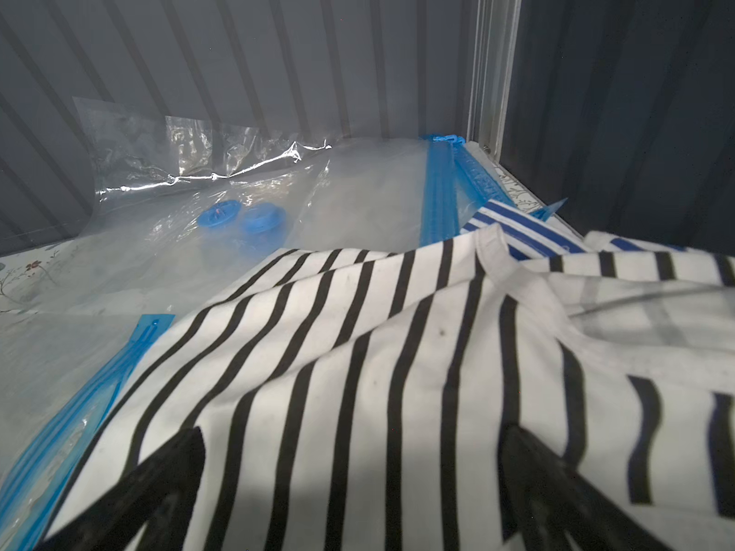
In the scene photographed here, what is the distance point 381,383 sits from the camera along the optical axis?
0.374 feet

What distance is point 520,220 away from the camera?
0.618 ft

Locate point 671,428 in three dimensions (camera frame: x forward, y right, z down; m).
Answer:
(0.088, 0.082, 0.039)

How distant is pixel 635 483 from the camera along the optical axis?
0.088m

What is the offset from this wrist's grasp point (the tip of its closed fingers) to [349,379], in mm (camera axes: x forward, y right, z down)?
(22, -4, -12)

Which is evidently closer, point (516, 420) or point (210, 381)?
point (516, 420)

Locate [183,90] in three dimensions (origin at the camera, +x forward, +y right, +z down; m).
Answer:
(0.381, -0.235, -0.220)

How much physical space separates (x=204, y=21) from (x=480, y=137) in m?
0.390

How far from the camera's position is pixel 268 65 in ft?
1.258

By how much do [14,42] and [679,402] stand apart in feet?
1.950

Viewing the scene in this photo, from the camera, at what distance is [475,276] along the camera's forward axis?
0.139 metres

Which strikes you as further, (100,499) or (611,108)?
(611,108)

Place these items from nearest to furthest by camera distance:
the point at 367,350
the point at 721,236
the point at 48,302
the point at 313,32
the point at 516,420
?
the point at 516,420 → the point at 367,350 → the point at 721,236 → the point at 48,302 → the point at 313,32

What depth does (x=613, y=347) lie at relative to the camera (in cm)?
9.8

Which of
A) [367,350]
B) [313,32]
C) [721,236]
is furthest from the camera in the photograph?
[313,32]

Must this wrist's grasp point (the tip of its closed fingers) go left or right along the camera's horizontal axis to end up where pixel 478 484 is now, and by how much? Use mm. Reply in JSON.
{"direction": "right", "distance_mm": 36}

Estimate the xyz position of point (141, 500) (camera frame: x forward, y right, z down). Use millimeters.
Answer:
(68, -51, 47)

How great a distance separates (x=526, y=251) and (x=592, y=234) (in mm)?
37

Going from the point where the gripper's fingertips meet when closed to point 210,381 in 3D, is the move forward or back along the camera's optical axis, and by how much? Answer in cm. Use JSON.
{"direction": "forward", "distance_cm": 4.6}

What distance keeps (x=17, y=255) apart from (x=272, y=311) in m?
0.481

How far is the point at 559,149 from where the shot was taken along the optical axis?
1.164ft

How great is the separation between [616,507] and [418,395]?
0.054 meters

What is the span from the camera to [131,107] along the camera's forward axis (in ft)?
1.246

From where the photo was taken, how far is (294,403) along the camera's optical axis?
11.7 centimetres

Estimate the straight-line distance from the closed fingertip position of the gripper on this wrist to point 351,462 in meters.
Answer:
0.014

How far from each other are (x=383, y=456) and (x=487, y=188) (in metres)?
0.297

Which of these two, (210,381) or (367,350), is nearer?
(367,350)
